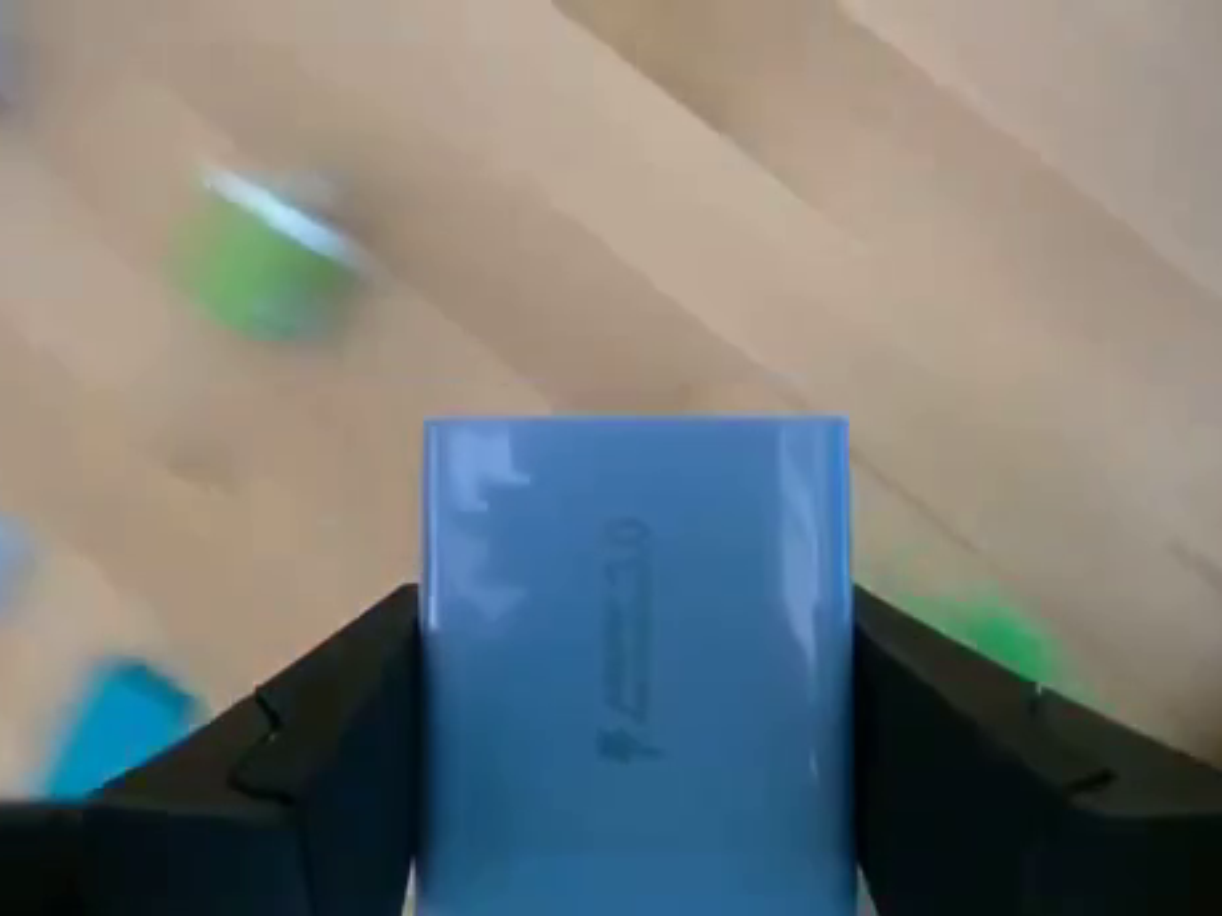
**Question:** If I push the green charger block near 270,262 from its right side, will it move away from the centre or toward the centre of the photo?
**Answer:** away from the centre

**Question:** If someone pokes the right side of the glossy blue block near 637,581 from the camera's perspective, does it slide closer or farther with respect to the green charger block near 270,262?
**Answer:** closer

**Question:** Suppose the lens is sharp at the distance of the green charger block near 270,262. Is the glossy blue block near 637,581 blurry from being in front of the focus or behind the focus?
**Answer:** in front of the focus

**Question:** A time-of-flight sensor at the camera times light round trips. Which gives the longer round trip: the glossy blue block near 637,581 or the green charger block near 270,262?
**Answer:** the green charger block

